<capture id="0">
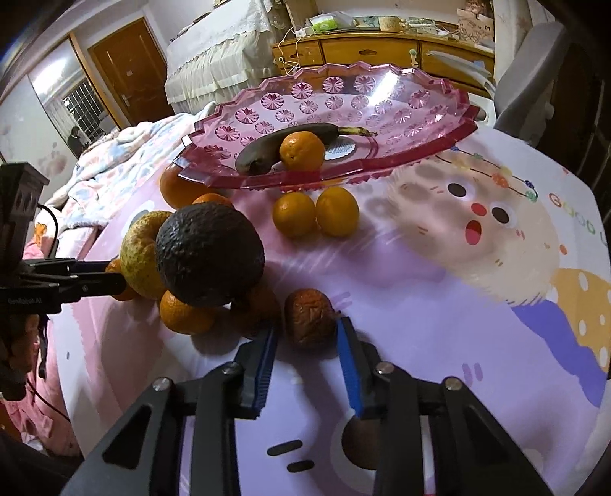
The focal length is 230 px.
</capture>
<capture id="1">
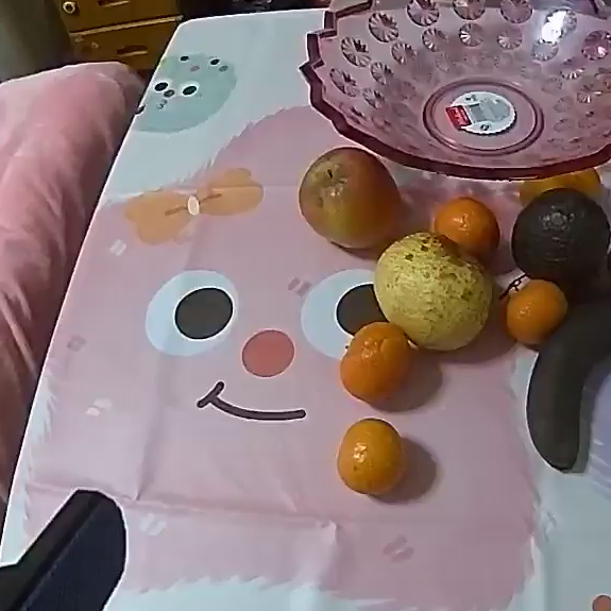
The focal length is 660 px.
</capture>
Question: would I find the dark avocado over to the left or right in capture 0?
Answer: left

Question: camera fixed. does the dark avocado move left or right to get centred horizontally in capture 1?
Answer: left

